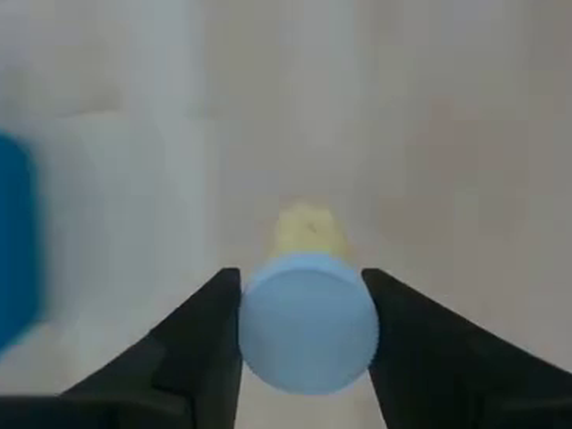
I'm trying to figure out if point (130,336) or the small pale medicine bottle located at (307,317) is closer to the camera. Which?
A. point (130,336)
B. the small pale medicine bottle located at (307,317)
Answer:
B. the small pale medicine bottle located at (307,317)
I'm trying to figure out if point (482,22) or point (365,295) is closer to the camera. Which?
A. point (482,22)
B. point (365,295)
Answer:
B. point (365,295)
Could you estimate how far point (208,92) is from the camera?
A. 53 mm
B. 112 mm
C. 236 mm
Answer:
C. 236 mm
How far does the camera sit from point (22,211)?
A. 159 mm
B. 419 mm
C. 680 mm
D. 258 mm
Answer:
D. 258 mm
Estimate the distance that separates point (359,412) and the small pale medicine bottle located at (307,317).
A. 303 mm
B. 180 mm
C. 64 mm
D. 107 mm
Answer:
B. 180 mm
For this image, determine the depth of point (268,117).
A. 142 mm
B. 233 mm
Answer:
B. 233 mm
